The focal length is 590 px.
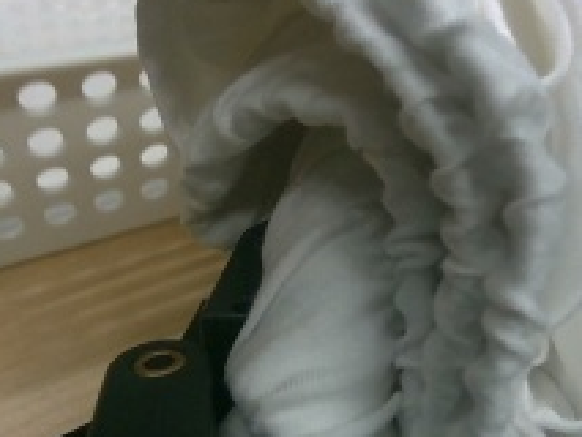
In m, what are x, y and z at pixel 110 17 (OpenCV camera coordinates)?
(-0.083, -0.094, 0.293)

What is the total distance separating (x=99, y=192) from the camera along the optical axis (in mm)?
186

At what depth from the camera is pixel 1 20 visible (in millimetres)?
277

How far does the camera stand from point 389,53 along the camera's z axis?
62 mm

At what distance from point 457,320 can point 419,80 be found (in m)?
0.03

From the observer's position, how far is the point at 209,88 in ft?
0.31

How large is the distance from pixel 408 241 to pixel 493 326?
0.049 feet

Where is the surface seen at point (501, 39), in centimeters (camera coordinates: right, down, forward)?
(2.1, -1.8, 5.9)

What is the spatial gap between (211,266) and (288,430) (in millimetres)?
143

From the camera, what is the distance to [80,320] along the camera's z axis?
0.619 ft

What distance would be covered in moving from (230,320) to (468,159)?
3.9cm

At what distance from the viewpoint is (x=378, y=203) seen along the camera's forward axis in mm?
76

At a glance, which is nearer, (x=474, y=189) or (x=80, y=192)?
(x=474, y=189)

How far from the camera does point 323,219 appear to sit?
0.08 meters

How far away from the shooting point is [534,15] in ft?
0.22

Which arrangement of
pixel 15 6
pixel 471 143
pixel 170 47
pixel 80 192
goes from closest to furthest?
1. pixel 471 143
2. pixel 170 47
3. pixel 80 192
4. pixel 15 6

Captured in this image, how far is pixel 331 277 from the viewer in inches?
2.98

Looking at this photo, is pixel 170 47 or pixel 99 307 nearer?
pixel 170 47

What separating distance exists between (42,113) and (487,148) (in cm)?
12.6

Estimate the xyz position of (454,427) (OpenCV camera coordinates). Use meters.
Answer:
(0.019, 0.024, 0.065)

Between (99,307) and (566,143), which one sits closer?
(566,143)

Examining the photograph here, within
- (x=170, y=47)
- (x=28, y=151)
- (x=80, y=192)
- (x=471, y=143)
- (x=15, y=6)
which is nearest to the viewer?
(x=471, y=143)
